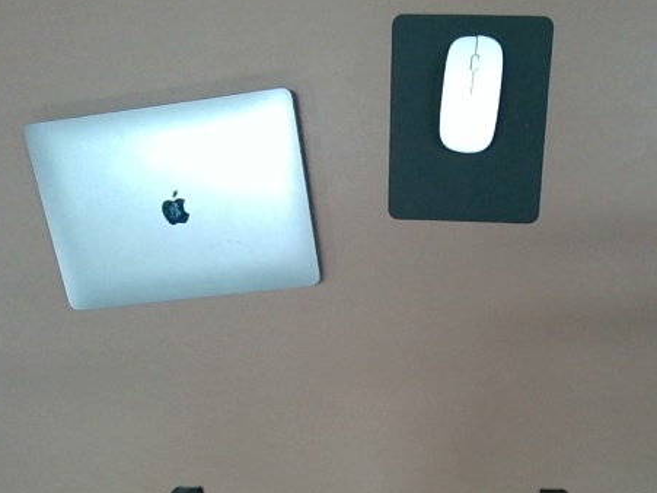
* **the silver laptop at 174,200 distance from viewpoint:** 0.623 meters
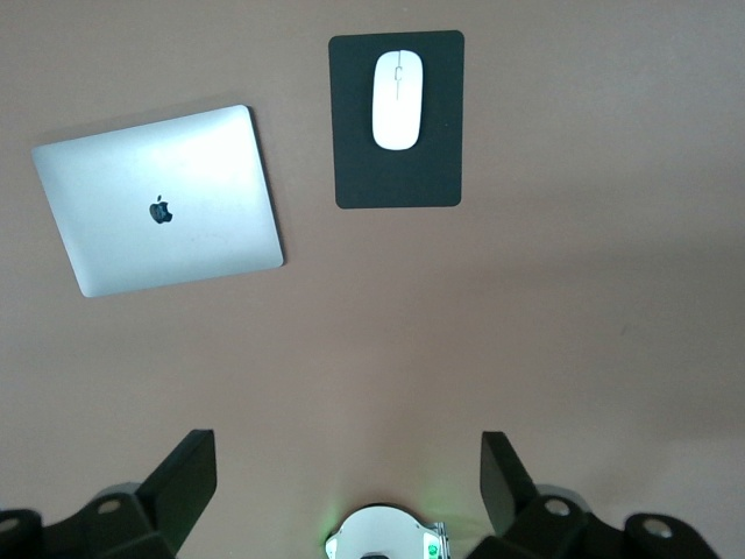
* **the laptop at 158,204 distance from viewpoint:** 0.602 meters
